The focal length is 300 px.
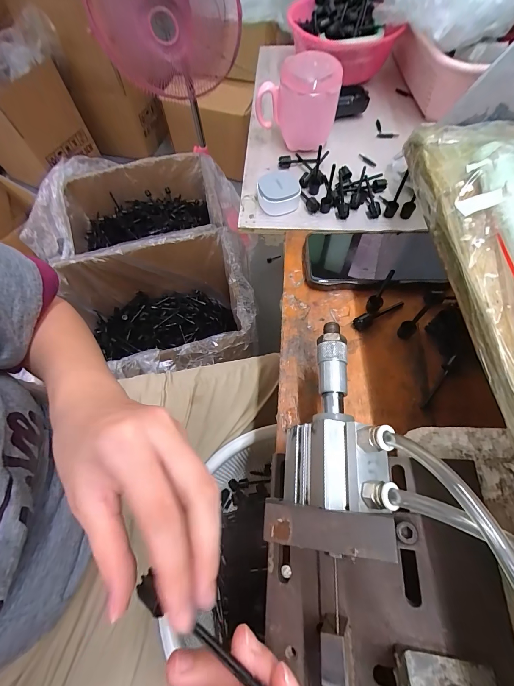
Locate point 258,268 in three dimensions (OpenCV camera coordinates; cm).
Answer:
(0.6, -32.5, 131.3)

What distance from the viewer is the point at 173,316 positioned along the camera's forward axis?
86.2 centimetres

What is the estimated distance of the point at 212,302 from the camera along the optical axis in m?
0.96

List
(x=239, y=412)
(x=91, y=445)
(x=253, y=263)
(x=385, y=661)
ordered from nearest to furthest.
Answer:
1. (x=91, y=445)
2. (x=385, y=661)
3. (x=239, y=412)
4. (x=253, y=263)

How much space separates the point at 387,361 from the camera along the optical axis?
0.31 m

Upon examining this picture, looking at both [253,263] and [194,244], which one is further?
[253,263]

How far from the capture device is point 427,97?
18.00 inches

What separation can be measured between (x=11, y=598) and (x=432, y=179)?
1.529 feet

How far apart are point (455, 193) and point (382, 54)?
1.503ft

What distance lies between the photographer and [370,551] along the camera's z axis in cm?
15.2

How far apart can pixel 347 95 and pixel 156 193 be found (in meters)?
0.67

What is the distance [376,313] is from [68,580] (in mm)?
406

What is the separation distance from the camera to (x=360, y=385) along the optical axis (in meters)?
0.30

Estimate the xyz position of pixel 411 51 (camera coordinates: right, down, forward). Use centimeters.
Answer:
(26.7, -50.3, 51.9)

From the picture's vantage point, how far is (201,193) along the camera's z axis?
0.95 metres

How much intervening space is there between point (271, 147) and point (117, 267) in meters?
0.49

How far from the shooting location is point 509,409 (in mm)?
147

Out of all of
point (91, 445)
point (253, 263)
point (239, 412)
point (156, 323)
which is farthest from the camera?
point (253, 263)

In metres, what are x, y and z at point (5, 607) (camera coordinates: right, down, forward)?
(-0.205, 0.215, 0.244)

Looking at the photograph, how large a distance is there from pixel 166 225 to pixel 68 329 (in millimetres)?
686

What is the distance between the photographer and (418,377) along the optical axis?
0.979ft

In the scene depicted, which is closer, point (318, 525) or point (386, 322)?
point (318, 525)

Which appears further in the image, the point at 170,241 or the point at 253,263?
the point at 253,263
